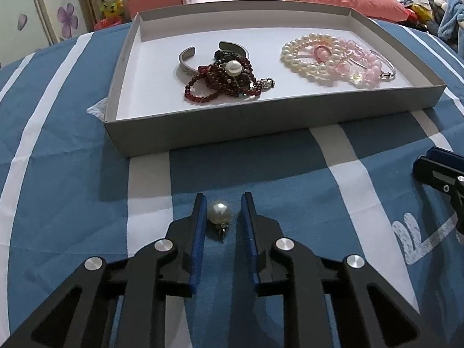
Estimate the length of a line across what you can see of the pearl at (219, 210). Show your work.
Actual span ≈ 1.3 cm
Edges: (219, 199), (219, 225)
Span in the image = 225 - 199 = 26 px
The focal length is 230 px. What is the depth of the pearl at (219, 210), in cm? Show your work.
Depth = focal length * actual span / span in the image = 230 * 1.3 / 26 = 11.5 cm
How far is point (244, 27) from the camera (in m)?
0.28
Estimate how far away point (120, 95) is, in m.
0.16
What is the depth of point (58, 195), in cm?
13.1
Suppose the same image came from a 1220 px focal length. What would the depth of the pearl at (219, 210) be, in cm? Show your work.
Depth = focal length * actual span / span in the image = 1220 * 1.3 / 26 = 61.0 cm
